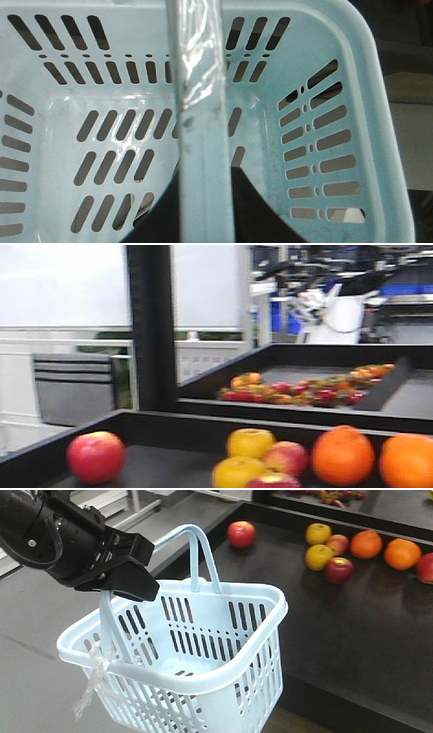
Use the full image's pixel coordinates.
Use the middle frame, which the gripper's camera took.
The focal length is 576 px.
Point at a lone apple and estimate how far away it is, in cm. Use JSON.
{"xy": [97, 455], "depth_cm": 97.6}
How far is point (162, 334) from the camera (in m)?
1.200
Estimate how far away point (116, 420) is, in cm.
118.5
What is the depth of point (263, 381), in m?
1.620
